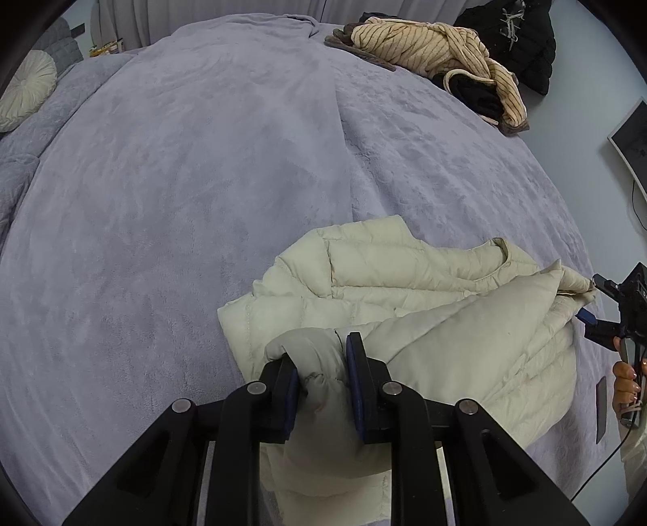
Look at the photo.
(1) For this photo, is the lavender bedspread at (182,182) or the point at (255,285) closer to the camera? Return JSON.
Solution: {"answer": "point at (255,285)"}
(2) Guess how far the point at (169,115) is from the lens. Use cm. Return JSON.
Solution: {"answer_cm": 25.8}
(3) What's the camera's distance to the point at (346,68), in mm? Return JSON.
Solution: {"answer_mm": 448}
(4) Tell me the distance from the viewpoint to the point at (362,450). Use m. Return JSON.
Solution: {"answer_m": 0.083}
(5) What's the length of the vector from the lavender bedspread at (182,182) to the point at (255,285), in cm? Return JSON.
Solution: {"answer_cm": 15.1}
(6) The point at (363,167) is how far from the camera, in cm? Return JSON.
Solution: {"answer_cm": 30.5}
